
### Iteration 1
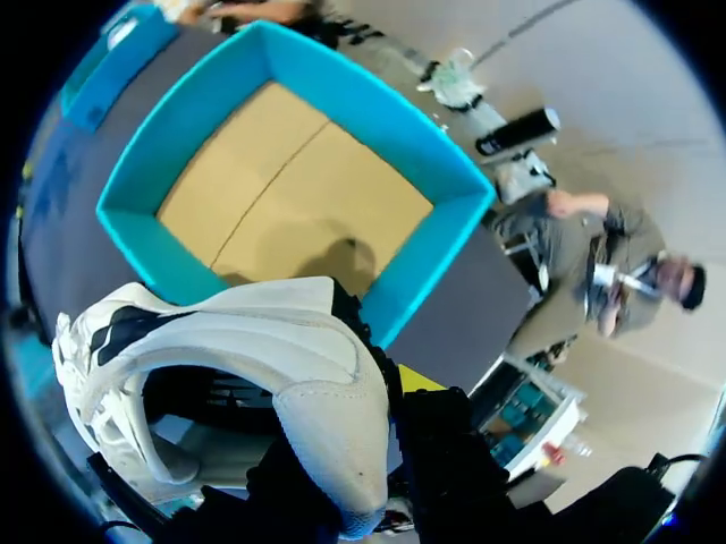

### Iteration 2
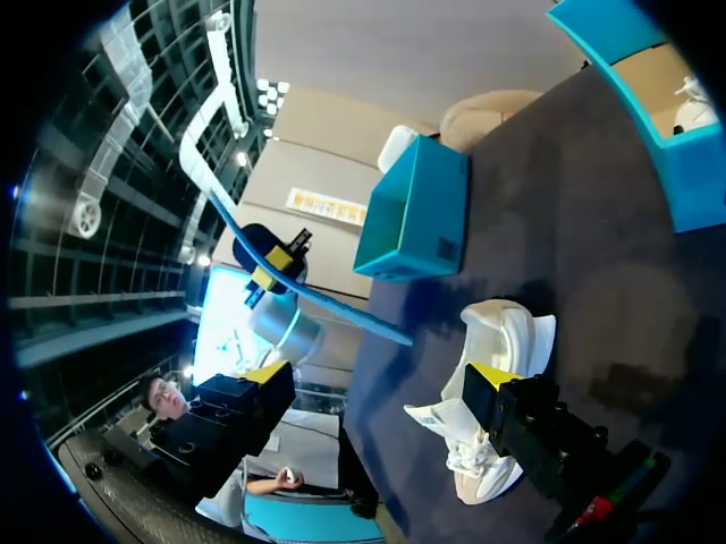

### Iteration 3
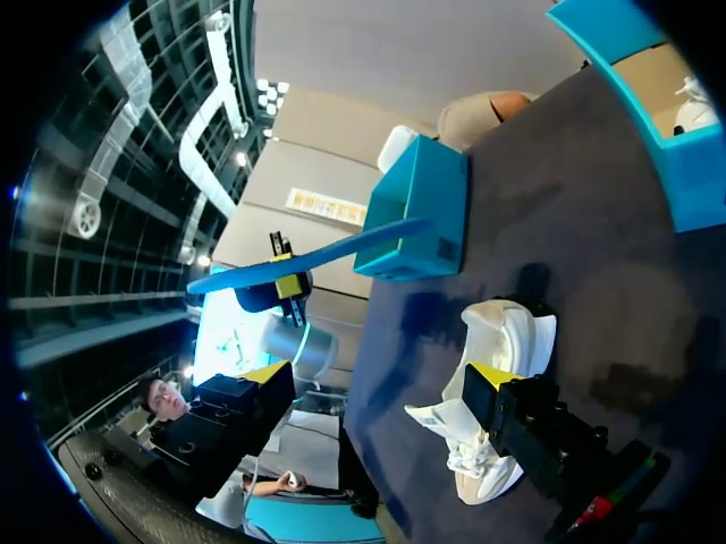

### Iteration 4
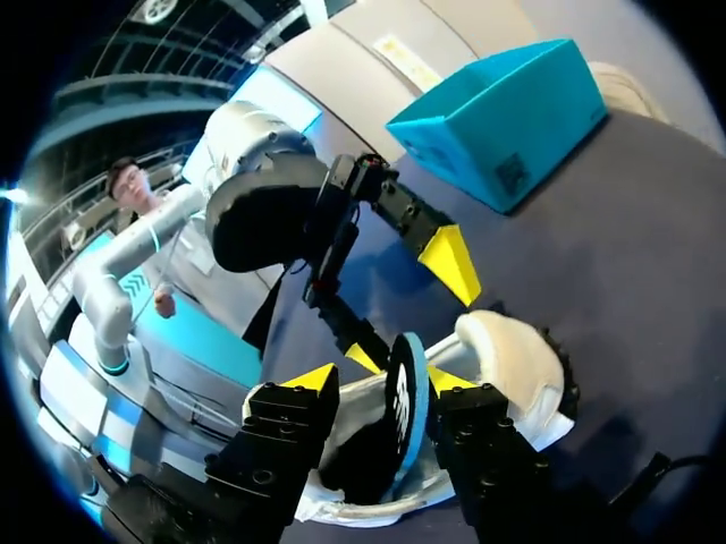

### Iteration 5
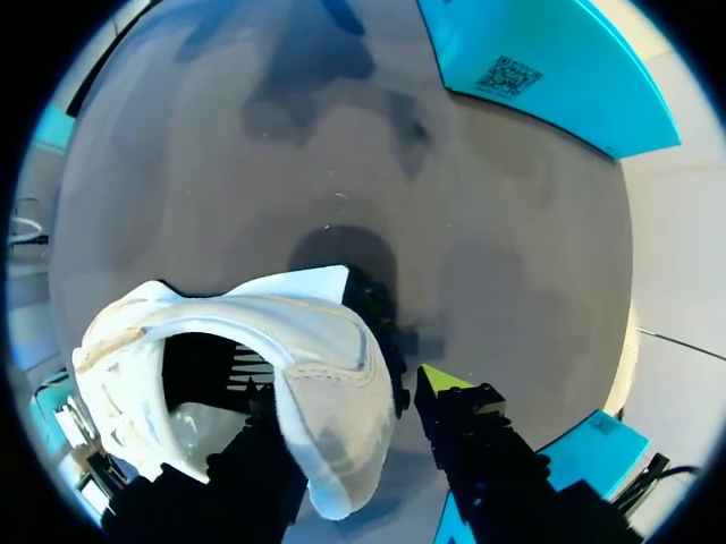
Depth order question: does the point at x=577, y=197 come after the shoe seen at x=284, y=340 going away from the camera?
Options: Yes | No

Yes

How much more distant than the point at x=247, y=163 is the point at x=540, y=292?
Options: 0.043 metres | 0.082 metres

0.043 metres

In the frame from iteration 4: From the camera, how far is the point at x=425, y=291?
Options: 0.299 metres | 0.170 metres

0.299 metres

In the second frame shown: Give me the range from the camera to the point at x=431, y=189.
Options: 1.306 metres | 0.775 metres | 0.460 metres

0.460 metres

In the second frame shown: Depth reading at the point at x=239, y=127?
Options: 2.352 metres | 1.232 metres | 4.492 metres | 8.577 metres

4.492 metres

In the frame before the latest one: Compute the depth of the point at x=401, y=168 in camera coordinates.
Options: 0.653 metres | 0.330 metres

0.653 metres

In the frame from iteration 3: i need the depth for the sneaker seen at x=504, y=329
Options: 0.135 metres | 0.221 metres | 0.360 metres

0.221 metres

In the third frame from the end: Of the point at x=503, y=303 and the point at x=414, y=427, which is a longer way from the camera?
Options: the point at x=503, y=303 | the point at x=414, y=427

the point at x=414, y=427

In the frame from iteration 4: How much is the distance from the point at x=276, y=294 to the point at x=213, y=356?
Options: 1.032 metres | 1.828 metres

1.828 metres

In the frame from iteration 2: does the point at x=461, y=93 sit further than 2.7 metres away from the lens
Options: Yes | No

No

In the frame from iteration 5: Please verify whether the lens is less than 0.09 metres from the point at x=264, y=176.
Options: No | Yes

No

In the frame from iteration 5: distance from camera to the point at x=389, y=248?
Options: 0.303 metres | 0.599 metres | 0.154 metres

0.154 metres

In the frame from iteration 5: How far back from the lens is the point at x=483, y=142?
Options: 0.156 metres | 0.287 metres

0.156 metres

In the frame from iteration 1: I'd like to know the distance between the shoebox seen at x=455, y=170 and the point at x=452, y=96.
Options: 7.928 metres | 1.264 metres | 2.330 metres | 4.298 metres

1.264 metres

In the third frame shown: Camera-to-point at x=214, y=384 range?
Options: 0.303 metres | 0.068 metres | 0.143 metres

0.068 metres

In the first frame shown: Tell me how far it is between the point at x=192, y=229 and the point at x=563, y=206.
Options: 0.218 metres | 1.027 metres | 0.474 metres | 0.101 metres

1.027 metres

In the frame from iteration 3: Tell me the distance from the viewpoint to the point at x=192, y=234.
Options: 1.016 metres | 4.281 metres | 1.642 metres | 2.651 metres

4.281 metres

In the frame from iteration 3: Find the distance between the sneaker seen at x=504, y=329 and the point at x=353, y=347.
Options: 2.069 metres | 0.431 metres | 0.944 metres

2.069 metres

